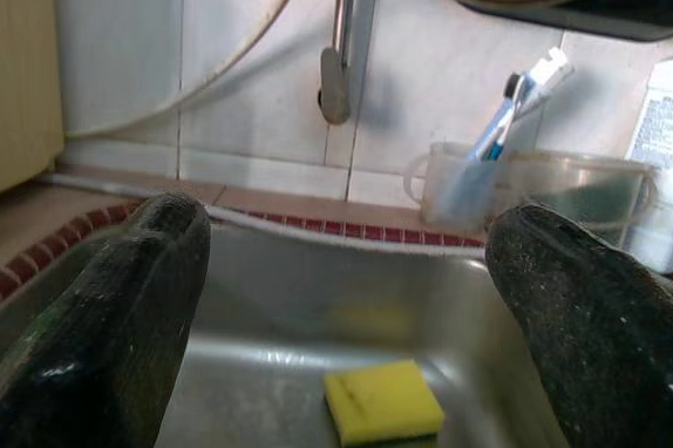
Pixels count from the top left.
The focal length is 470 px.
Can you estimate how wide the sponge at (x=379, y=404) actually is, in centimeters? roughly 6.8 cm
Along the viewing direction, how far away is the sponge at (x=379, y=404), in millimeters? 428 mm.
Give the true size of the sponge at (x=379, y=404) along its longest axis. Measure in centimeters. I make the sponge at (x=379, y=404) about 9.8 cm.
